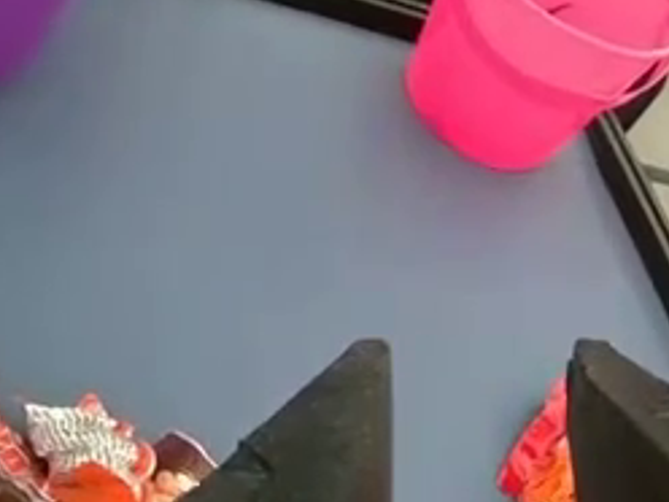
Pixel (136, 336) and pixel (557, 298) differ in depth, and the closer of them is pixel (136, 336).
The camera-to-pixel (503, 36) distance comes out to 44.9 centimeters.
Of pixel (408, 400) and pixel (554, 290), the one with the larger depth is pixel (554, 290).
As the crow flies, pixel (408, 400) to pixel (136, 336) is 11.9 centimeters.
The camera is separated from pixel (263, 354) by 36.8 centimeters.
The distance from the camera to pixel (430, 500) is 35.4 centimeters.
